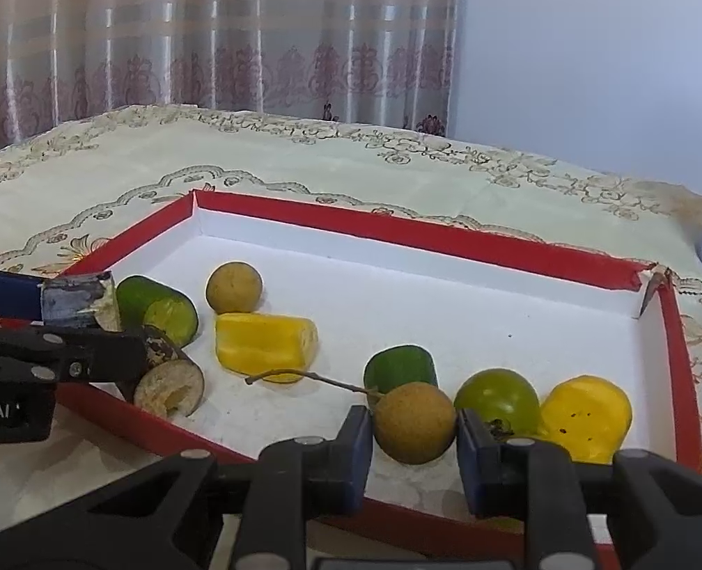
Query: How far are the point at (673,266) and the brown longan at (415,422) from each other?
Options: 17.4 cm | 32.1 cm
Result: 32.1 cm
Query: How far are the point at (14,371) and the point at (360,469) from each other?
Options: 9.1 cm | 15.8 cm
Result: 9.1 cm
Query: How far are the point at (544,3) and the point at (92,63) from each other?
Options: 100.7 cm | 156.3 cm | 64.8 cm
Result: 100.7 cm
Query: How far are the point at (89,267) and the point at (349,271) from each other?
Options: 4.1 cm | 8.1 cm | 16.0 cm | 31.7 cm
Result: 16.0 cm
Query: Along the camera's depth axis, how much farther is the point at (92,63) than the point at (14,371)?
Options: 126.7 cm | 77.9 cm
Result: 77.9 cm
